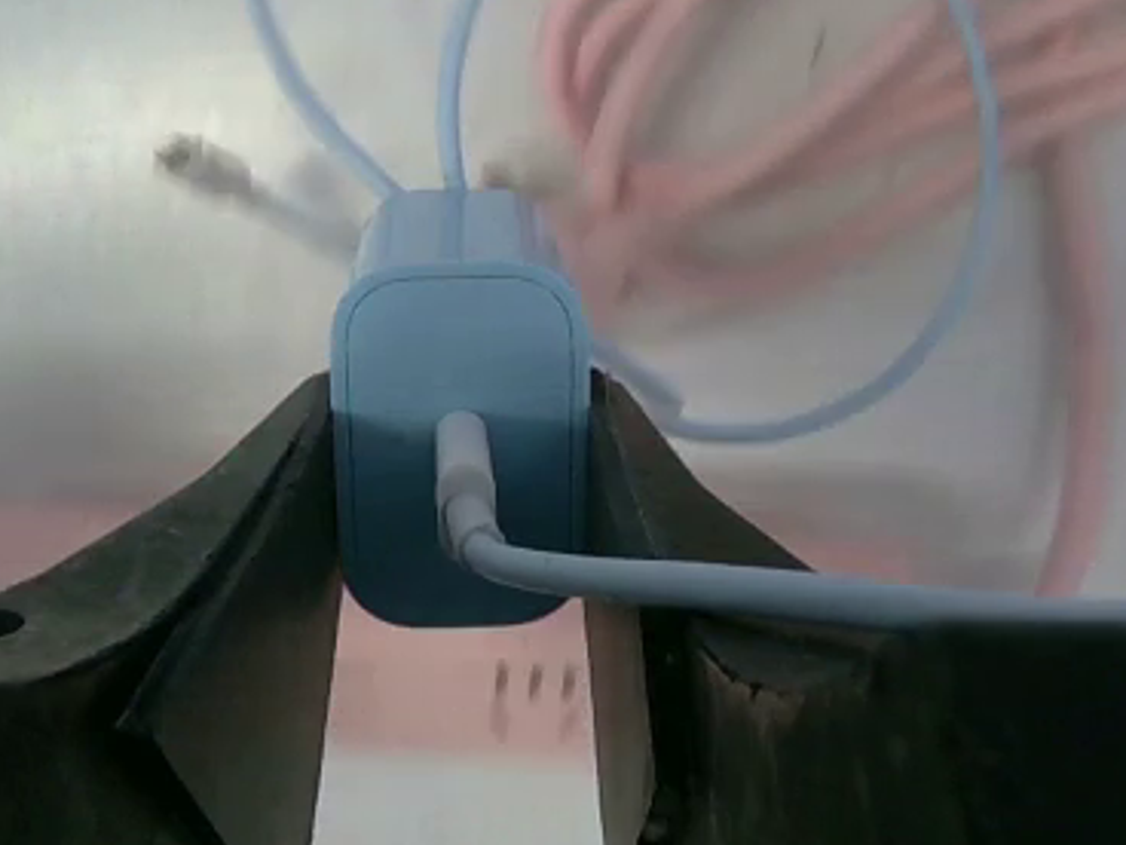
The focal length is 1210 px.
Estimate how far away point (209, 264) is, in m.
0.261
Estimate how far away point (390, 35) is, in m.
0.255
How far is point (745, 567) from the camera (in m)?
0.086
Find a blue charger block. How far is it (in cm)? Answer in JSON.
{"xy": [460, 313], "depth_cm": 12.5}
